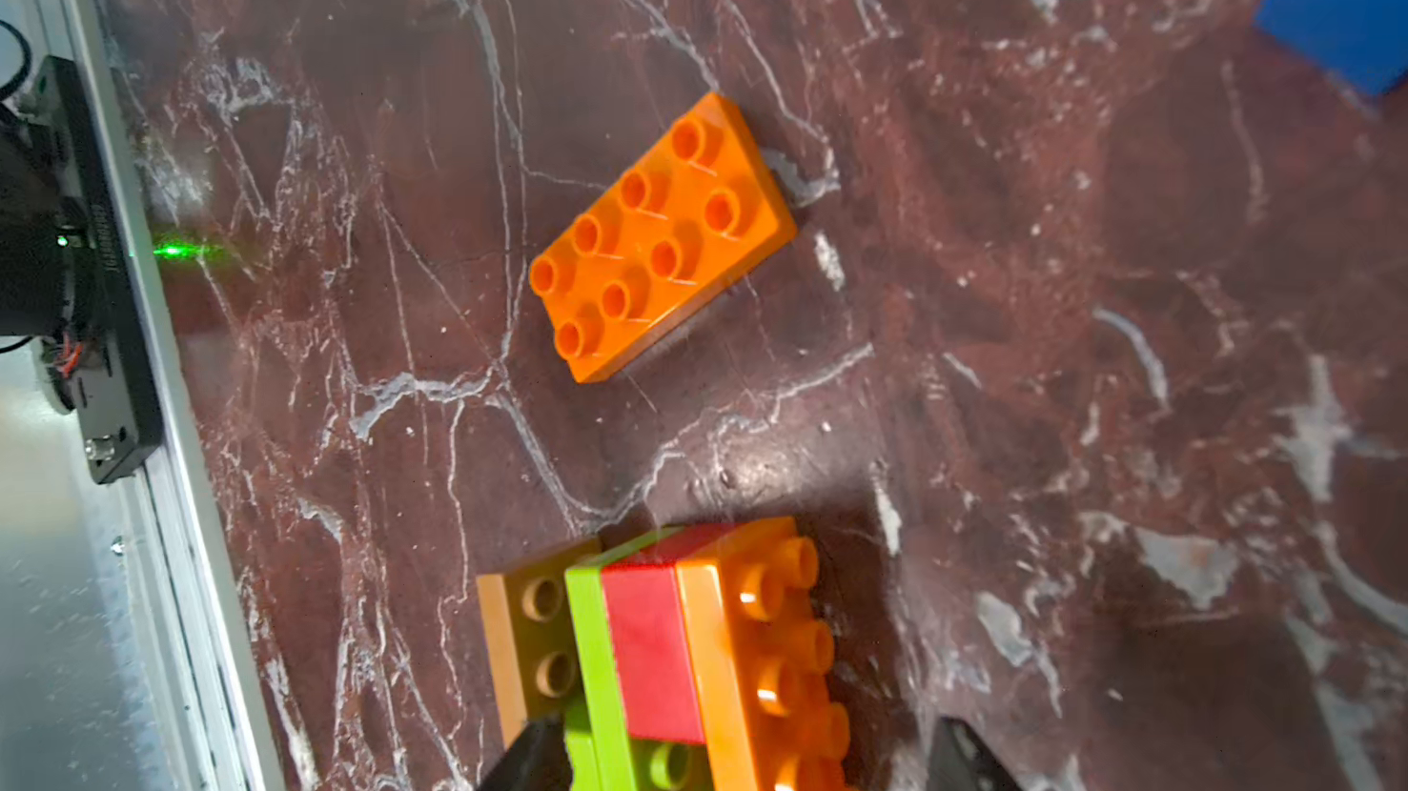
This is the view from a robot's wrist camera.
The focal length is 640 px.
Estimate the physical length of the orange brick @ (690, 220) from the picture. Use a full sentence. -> End to end, the orange brick @ (690, 220) spans about 62 millimetres.
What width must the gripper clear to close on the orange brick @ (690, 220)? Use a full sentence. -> Edge to edge, the orange brick @ (690, 220) spans 33 millimetres.
